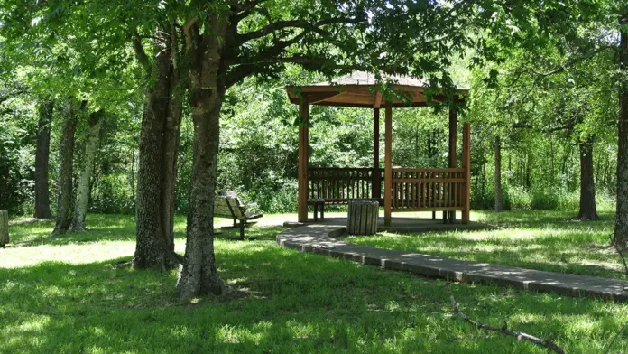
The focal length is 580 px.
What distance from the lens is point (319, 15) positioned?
318 inches

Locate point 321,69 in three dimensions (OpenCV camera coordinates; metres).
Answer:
(0.10, -1.45, 7.75)

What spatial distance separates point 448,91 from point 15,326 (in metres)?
5.64

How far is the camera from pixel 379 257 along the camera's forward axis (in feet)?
30.0

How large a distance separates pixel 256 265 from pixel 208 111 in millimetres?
3263

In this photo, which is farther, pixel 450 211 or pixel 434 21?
pixel 450 211

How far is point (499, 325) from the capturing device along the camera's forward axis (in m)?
5.31

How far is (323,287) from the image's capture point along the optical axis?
7.41 metres

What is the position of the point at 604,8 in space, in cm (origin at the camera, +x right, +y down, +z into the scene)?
(490, -283, 969)

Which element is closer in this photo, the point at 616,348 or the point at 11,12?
the point at 616,348

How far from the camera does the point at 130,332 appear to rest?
5320 millimetres

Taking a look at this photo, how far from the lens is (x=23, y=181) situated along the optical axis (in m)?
24.2

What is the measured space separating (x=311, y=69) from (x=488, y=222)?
11.3 meters

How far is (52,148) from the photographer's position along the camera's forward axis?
86.4 ft

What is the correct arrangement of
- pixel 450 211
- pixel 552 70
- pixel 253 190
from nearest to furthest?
pixel 552 70 < pixel 450 211 < pixel 253 190

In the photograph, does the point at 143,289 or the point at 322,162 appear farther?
the point at 322,162

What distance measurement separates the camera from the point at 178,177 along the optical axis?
22766 millimetres

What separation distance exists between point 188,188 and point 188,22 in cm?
1660

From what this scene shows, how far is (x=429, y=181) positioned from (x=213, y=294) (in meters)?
9.40

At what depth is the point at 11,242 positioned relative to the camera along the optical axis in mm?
13945

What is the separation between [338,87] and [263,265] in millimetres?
3072

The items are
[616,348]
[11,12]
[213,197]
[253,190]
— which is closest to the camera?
[616,348]

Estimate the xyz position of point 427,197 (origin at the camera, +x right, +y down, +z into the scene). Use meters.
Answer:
(3.15, 0.57, 16.03)
